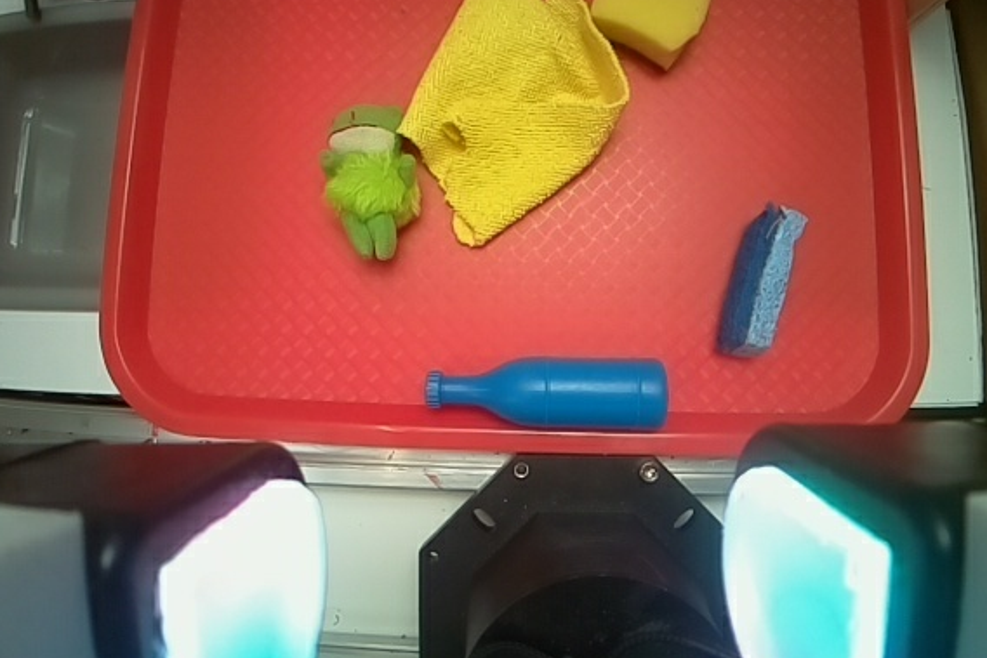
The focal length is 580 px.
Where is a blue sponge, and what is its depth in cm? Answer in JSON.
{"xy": [763, 278], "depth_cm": 26.3}
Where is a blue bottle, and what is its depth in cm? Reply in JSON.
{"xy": [556, 394], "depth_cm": 26.3}
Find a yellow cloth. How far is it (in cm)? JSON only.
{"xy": [520, 110], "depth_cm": 29.4}
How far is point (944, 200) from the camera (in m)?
0.292
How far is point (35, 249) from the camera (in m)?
0.322
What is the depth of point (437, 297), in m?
0.296
